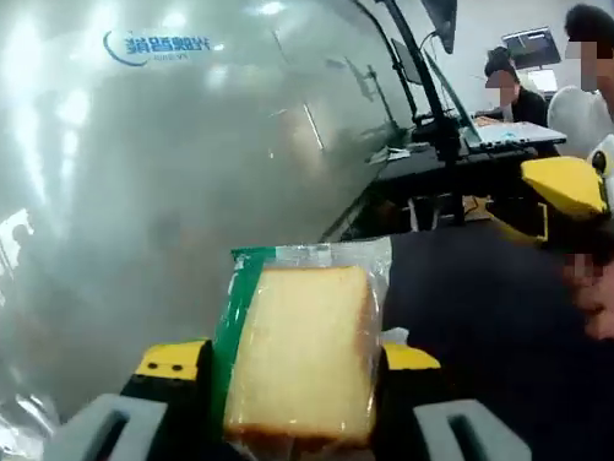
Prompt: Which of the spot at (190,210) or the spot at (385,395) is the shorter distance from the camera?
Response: The spot at (385,395)

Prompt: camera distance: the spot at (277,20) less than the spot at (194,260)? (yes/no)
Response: No

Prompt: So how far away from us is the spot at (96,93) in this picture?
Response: 24.0 centimetres

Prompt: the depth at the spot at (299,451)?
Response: 6.6 centimetres

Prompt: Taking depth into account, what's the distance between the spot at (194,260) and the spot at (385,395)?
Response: 36.4 centimetres

